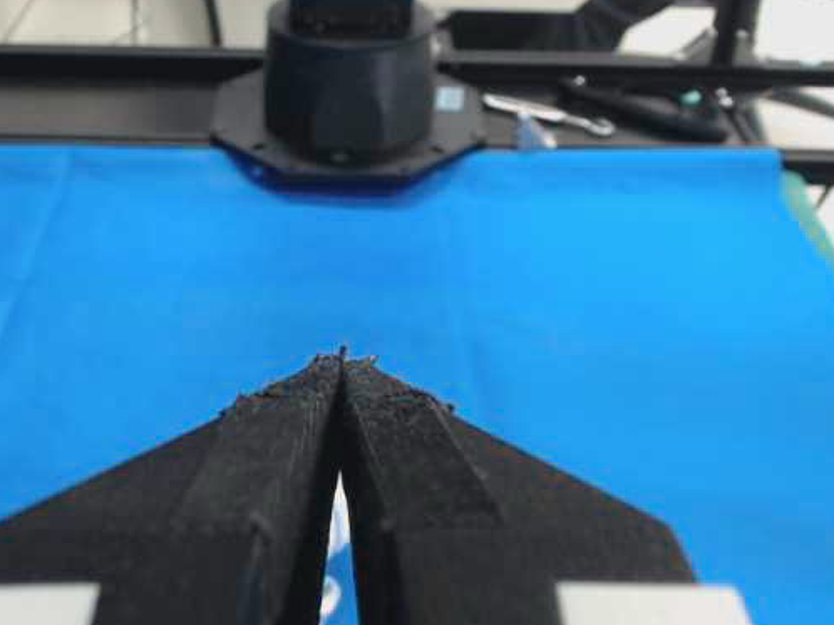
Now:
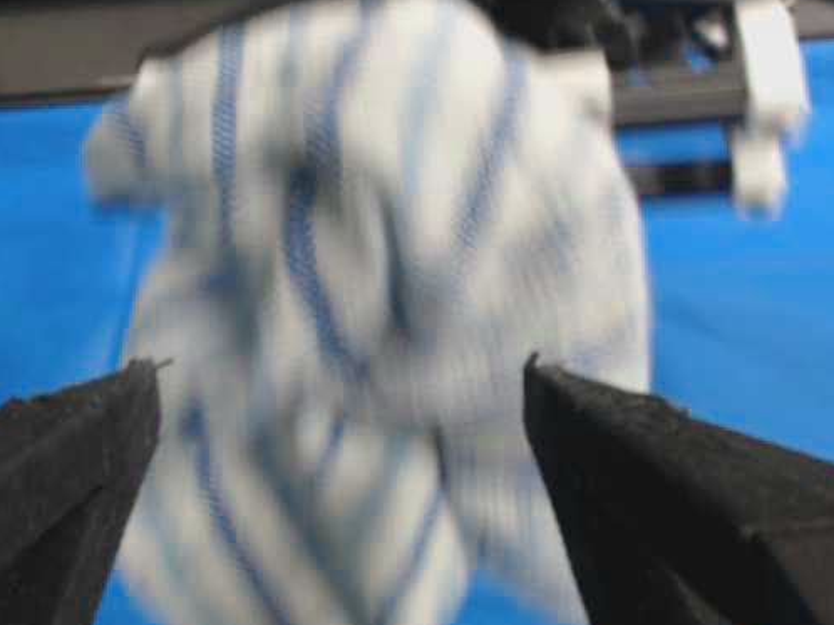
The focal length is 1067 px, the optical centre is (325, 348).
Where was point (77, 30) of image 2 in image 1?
[5, 98]
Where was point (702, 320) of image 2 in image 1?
[524, 330]
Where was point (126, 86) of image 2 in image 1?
[44, 138]
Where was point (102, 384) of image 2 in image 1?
on the gripper
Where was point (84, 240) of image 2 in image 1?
out of view
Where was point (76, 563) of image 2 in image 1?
on the gripper
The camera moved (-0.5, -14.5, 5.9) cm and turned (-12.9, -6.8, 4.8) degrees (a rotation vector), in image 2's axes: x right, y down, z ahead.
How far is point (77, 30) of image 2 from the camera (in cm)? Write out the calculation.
Match in image 1: (5, 98)
Lens distortion: small
Corrected for the turn = (5, 98) rotated by (12.9, 6.8, -4.8) degrees = (89, -137)
Shift in y = -137 − 30 = -167 px
Pixels from centre = -137 − 348 = -485 px
Depth = (focal length × move down − pixels from centre × move ahead) ÷ shift = (1067 × (-14.5) − (-485) × 5.9) ÷ (-167) = (-15471.5 − (-2861.5)) ÷ (-167) = -12610 ÷ (-167) = 75.5 cm
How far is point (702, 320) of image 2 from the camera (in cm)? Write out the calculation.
Match in image 1: (524, 330)
Lens distortion: small
Corrected for the turn = (524, 330) rotated by (12.9, 6.8, -4.8) degrees = (655, 57)
Shift in y = 57 − 320 = -263 px
Pixels from centre = 57 − 348 = -291 px
Depth = (focal length × move down − pixels from centre × move ahead) ÷ shift = (1067 × (-14.5) − (-291) × 5.9) ÷ (-263) = (-15471.5 − (-1716.9)) ÷ (-263) = -13754.6 ÷ (-263) = 52.3 cm
